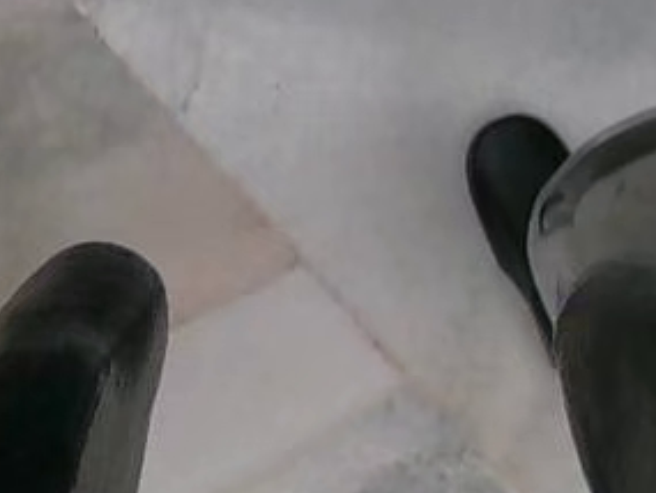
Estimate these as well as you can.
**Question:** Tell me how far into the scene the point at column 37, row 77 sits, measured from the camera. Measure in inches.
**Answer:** 24.5 inches.

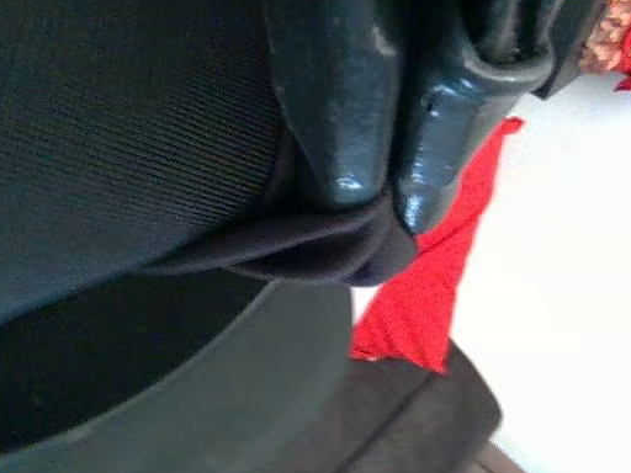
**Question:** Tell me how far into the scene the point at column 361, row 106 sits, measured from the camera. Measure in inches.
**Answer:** 2.4 inches.

